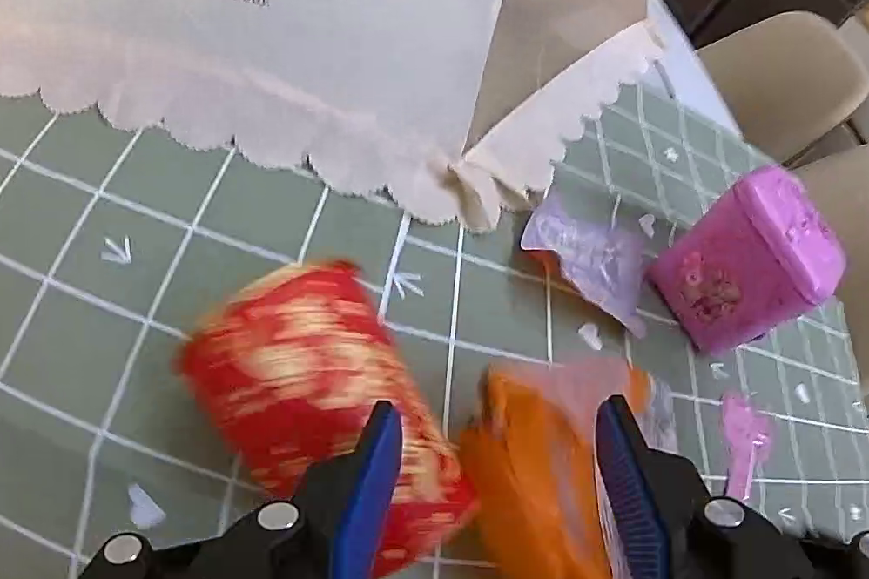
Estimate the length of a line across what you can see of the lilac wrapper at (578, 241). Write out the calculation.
Physical span: about 7.8 cm
Endpoints: (535, 209), (642, 288)
Apparent span = sqrt((642 - 535)^2 + (288 - 209)^2) = 133 px
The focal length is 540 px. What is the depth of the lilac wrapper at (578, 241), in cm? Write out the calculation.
Depth = focal length * physical span / apparent span = 540 * 7.8 / 133 = 31.7 cm
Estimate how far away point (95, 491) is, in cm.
13.1
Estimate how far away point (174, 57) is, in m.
0.20
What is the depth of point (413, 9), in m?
0.22
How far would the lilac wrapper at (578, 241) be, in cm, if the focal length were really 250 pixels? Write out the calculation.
Depth = focal length * physical span / apparent span = 250 * 7.8 / 133 = 14.7 cm
